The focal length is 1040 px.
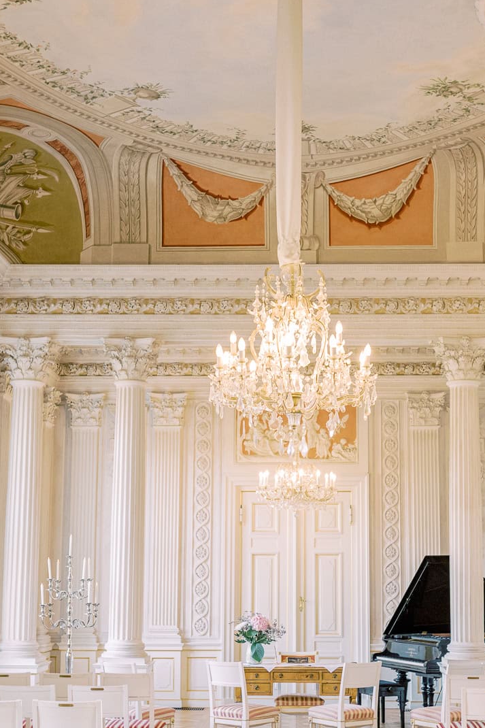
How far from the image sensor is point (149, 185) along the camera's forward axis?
40.3ft

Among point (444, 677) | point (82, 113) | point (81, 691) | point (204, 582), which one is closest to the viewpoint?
point (81, 691)

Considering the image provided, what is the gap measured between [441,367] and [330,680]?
5360 millimetres

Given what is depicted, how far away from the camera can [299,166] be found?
7034 mm

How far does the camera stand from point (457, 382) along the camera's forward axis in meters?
11.9

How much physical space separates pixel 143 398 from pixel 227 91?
394 cm

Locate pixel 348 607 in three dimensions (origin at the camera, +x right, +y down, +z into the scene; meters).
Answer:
(1.47, 3.38, 14.25)

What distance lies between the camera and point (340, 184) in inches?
481

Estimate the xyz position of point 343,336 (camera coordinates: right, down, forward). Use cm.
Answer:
(114, -31, 1170)

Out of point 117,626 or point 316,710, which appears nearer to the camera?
point 316,710

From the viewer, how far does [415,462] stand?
14393mm

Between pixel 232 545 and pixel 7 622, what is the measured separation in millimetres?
3803

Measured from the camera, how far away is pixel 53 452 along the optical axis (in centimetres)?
1478

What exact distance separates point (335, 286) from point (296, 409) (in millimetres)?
4670

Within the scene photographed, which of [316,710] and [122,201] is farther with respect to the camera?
[122,201]

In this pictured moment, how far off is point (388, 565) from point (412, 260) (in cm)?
456

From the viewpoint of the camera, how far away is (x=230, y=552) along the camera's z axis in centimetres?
1445

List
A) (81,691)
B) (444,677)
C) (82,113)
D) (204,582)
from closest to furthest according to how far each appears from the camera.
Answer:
(81,691), (444,677), (82,113), (204,582)

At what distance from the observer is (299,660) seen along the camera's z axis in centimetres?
1125

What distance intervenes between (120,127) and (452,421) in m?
4.94

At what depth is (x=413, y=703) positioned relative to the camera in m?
13.8

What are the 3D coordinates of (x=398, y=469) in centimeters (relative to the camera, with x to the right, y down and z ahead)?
(220, 149, 1450)
